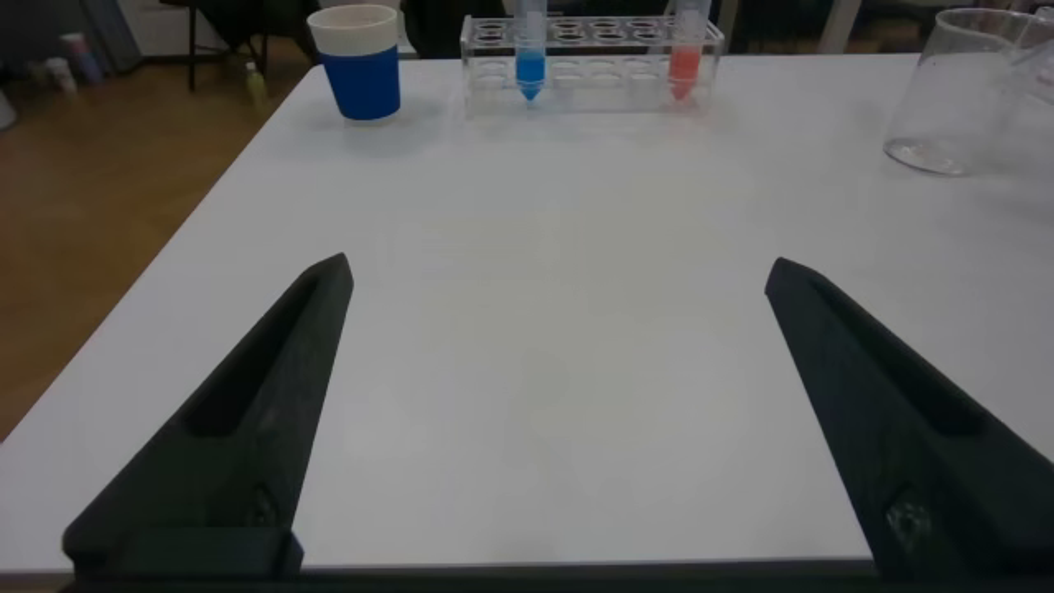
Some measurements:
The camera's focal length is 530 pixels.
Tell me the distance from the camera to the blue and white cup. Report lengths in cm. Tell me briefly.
44.6 cm, roughly.
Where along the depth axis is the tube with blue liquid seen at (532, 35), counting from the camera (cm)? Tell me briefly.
Approximately 46.9 cm.
